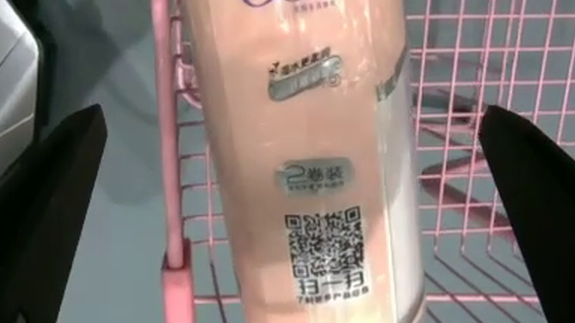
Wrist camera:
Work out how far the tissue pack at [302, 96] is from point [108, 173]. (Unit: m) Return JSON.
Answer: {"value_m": 0.809}
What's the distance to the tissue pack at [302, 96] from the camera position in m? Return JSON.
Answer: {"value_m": 0.160}
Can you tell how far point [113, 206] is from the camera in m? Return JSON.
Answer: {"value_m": 0.918}
